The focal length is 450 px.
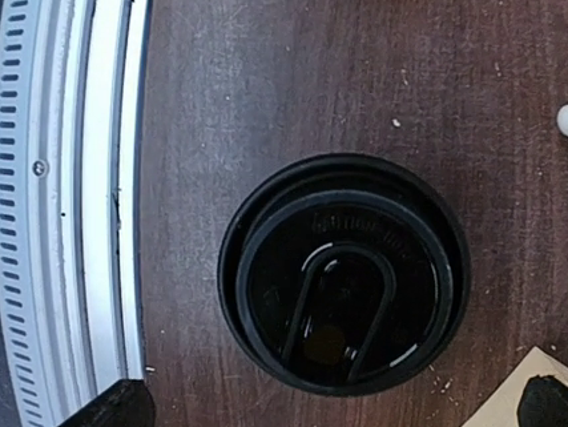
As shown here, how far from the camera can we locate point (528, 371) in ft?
0.811

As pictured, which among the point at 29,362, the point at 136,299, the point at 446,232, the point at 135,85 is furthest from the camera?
the point at 29,362

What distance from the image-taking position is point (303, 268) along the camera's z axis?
14.1cm

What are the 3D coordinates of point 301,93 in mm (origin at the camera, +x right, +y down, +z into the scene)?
(9, -68, 251)

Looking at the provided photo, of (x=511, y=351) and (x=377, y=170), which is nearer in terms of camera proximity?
(x=377, y=170)

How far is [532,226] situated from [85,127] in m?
0.288

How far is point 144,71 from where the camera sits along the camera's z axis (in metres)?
0.262

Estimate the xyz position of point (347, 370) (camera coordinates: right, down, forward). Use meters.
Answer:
(0.020, 0.052, 0.141)

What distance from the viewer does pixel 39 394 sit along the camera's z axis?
0.314m

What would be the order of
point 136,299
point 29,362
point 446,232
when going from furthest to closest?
1. point 29,362
2. point 136,299
3. point 446,232

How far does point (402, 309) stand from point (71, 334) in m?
0.257

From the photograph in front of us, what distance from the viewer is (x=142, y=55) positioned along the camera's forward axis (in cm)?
26.1

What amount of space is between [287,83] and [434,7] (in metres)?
0.097

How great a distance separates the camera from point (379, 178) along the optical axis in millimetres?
141

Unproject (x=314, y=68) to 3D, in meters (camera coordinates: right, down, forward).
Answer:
(0.017, -0.082, 0.248)

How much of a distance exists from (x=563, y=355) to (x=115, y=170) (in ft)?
1.043

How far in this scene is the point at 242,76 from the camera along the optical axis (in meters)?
0.254

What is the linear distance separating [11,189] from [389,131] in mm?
263

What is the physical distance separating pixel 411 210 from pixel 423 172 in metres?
0.123

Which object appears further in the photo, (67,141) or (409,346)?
(67,141)

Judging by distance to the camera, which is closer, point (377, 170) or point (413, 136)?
point (377, 170)

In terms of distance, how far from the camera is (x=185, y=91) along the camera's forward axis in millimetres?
260

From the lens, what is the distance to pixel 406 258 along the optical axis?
0.445 ft
